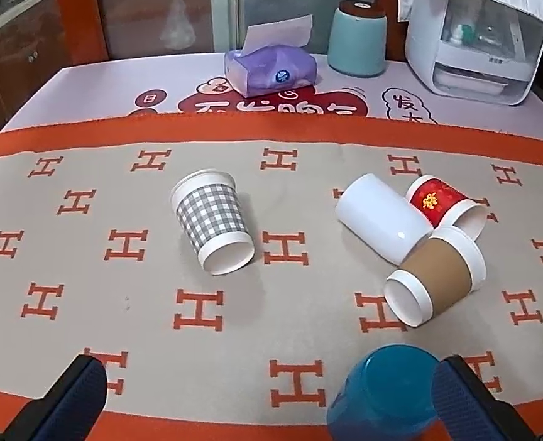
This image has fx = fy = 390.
Estimate the distance from the camera to pixel (359, 112). Use millimeters. Answer: 603
Estimate the true distance between pixel (223, 244) and pixel (257, 287). Use millimeters. Answer: 60
distance from camera to pixel (329, 138), in millimeters? Answer: 544
